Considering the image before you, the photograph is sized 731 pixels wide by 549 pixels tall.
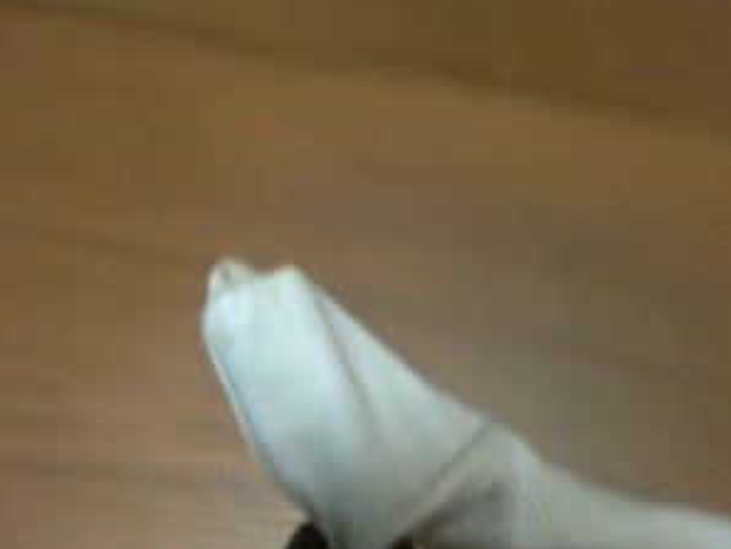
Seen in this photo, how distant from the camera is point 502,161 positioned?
0.498 metres

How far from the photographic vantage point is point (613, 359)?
17.58 inches

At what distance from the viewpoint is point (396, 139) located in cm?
50.4

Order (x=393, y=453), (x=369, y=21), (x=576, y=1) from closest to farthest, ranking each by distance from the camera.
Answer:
(x=393, y=453)
(x=576, y=1)
(x=369, y=21)

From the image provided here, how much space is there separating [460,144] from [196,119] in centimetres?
16.9

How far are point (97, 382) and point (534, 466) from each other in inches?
9.38

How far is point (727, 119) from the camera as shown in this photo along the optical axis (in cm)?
50.6

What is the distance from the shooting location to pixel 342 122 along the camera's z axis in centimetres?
50.9

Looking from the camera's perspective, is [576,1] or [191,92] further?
[191,92]

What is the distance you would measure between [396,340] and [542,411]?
88mm

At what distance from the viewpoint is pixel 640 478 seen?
1.377ft

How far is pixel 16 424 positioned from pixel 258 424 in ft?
0.435

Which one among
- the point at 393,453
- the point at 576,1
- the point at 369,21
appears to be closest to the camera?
the point at 393,453

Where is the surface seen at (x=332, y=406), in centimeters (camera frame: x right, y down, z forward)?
(-1.8, 7.0, 42.4)

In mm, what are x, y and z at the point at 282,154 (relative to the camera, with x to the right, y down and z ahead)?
(-52, -75, 500)

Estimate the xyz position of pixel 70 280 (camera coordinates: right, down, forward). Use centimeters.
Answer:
(-17.2, 0.4, 46.4)

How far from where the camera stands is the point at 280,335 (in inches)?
17.41

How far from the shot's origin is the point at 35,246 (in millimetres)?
473

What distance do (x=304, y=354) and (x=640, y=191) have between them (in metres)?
0.227

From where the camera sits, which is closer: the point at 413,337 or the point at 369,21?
the point at 413,337

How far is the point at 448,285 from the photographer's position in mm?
464

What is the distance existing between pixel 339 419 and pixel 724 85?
0.299 meters

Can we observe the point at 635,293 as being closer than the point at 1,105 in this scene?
Yes
